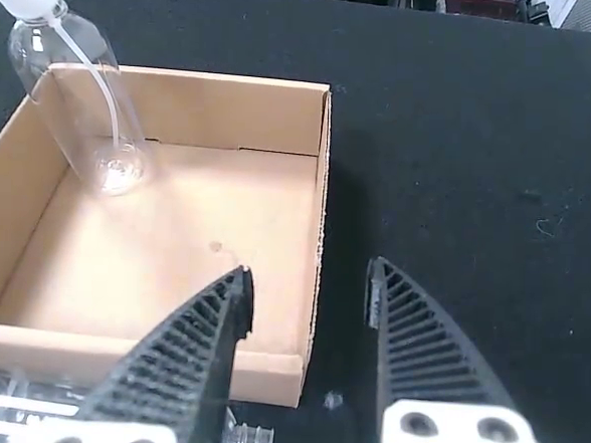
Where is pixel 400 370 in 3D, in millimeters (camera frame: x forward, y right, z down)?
(93, 21, 30)

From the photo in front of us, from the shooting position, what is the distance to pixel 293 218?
23.5cm

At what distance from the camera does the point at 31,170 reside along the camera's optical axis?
0.223 metres

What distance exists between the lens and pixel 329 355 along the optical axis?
19.7 centimetres

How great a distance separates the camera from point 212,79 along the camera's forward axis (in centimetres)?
22.0

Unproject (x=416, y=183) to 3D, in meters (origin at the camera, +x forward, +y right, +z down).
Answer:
(0.252, 0.067, -0.021)

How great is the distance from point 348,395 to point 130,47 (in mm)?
270

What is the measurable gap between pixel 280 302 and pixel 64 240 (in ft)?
0.369

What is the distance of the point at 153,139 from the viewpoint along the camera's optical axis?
10.23 inches

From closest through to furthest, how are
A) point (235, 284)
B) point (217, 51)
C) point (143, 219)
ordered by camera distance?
point (235, 284) → point (143, 219) → point (217, 51)

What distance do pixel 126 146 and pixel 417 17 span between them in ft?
0.795

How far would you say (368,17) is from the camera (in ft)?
1.125

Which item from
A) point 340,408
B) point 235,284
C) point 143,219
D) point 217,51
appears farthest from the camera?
point 217,51

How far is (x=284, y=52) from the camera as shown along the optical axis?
317 mm

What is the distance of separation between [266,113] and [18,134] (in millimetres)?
117

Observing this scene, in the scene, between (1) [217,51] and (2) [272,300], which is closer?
(2) [272,300]

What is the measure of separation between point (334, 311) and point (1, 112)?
238 millimetres

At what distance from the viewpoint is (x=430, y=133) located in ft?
0.898

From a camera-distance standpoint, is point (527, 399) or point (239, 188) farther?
point (239, 188)

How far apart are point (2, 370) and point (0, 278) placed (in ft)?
0.159

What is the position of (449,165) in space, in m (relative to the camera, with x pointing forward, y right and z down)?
(0.260, 0.088, -0.032)

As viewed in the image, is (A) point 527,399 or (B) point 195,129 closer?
(A) point 527,399

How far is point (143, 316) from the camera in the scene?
20.4 centimetres
